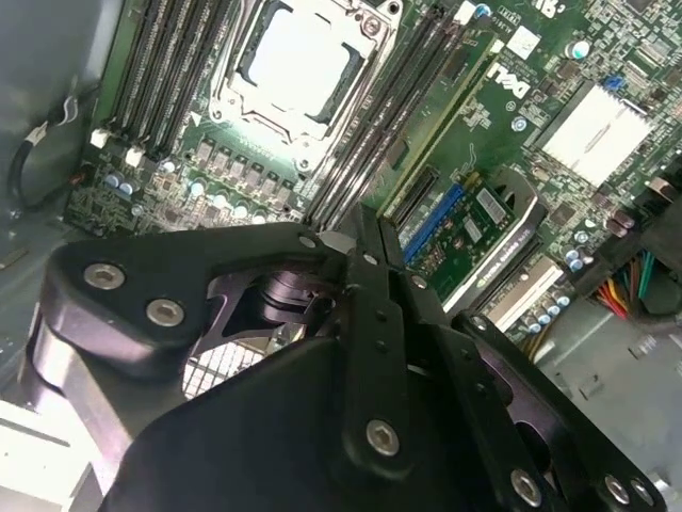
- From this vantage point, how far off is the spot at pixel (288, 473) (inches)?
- Somewhere near 2.4in.
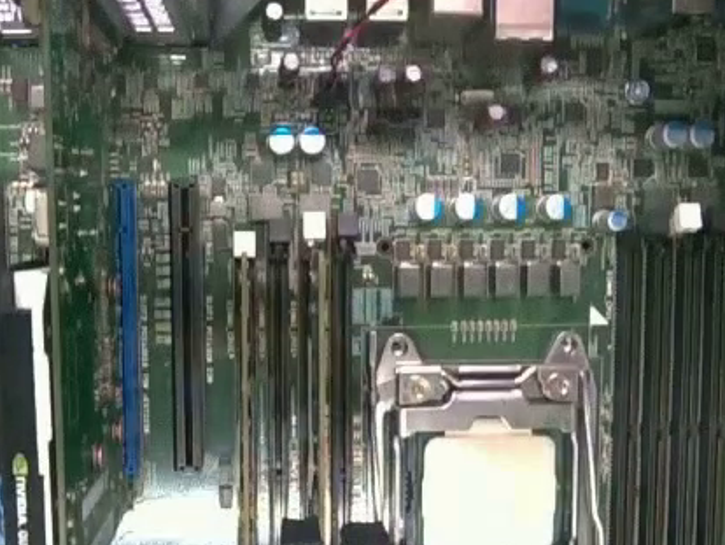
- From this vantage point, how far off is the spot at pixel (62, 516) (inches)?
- Somewhere near 5.7in.
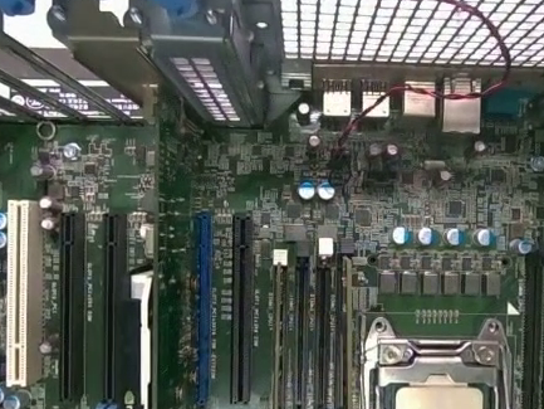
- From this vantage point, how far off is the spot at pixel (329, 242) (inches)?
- Somewhere near 8.8in.
